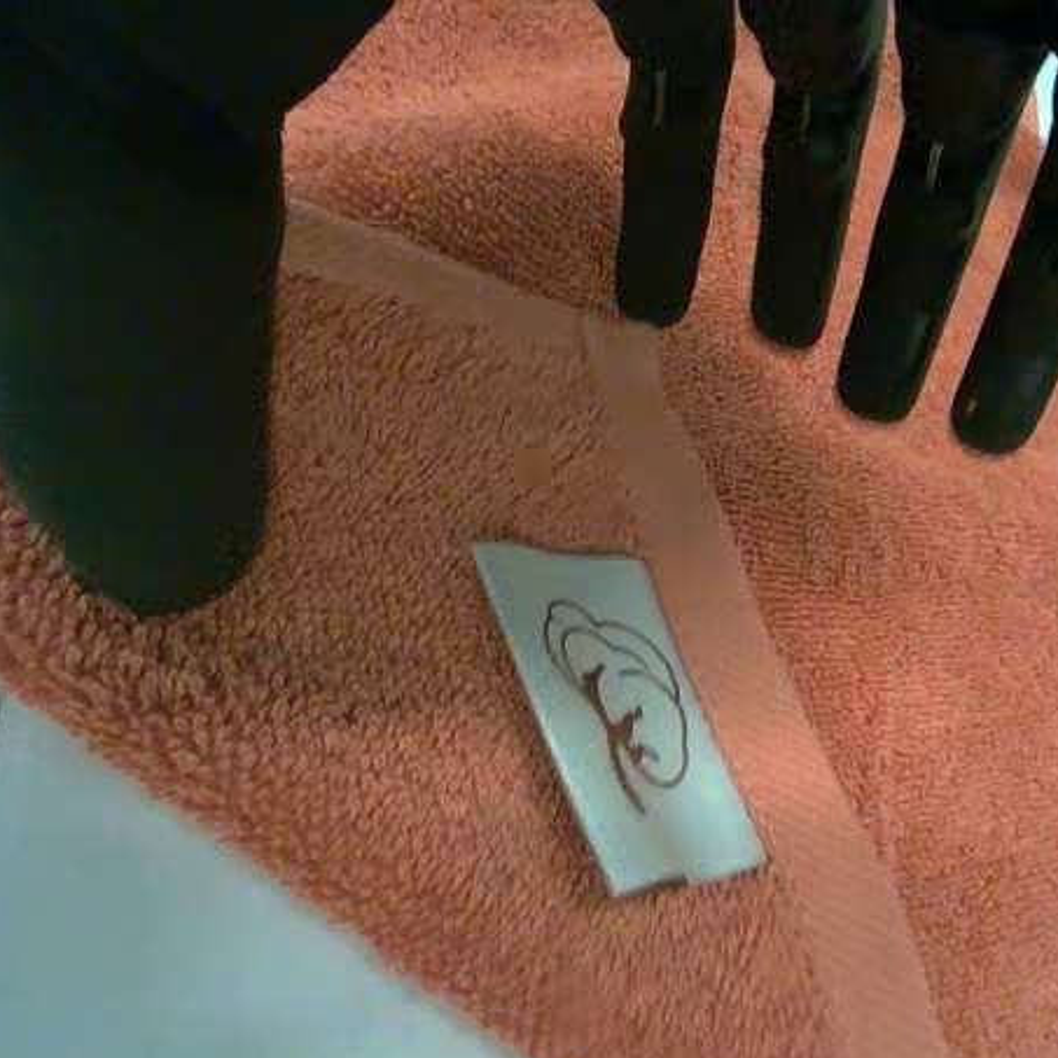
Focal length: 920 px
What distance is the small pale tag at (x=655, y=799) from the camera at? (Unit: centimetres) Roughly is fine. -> 15 cm.
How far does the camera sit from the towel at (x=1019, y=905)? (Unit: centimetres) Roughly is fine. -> 20 cm.
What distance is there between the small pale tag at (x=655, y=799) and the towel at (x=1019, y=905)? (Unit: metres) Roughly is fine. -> 0.10 m.
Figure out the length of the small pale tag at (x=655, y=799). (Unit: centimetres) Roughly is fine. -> 6 cm.
